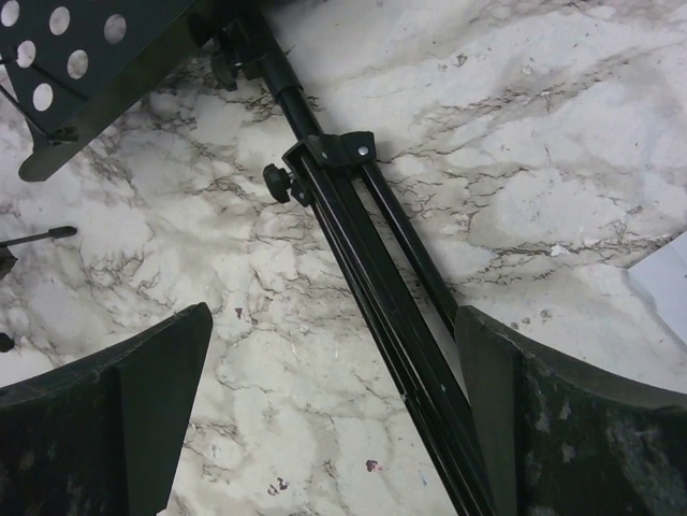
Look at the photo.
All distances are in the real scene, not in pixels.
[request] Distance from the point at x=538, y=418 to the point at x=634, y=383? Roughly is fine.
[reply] 19 mm
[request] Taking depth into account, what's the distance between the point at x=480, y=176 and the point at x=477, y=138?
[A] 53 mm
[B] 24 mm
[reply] [B] 24 mm
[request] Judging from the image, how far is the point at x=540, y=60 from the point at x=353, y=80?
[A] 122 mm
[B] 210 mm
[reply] [A] 122 mm
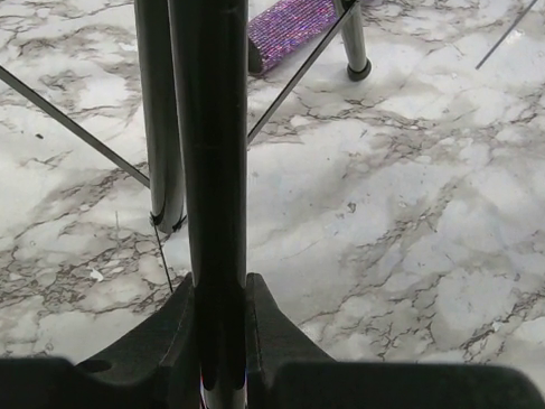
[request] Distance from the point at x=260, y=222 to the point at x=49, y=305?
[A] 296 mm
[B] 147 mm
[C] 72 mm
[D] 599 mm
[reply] [B] 147 mm
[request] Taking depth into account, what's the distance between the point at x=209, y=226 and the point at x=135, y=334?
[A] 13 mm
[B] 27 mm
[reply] [B] 27 mm
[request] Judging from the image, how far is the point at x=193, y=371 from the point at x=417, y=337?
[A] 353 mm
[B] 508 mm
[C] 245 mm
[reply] [C] 245 mm
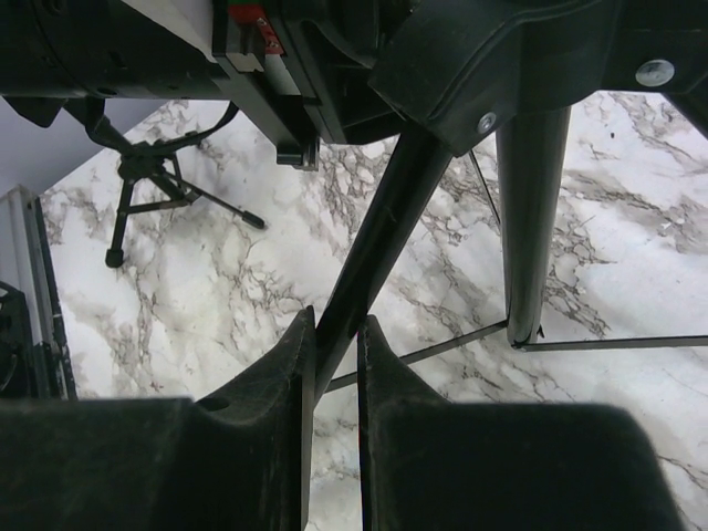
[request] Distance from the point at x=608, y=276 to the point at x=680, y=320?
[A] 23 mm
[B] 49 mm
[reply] [B] 49 mm
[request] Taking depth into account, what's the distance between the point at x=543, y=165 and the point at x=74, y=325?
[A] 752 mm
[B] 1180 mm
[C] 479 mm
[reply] [C] 479 mm
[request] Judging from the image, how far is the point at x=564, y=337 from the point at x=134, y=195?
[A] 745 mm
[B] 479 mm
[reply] [B] 479 mm
